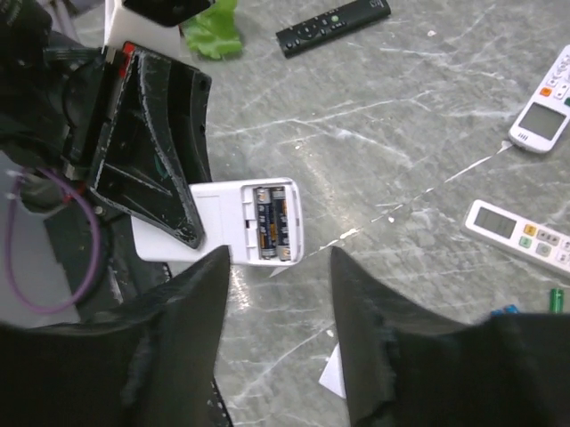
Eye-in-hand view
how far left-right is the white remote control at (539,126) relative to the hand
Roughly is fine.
That's 28 cm to the right.
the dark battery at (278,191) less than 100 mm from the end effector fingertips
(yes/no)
Yes.
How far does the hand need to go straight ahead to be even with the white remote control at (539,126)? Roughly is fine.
Still 24 cm.
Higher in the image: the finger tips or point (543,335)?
In the image, the finger tips appear higher than point (543,335).
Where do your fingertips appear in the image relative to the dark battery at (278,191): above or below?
The fingertips appear below the dark battery at (278,191) in the image.
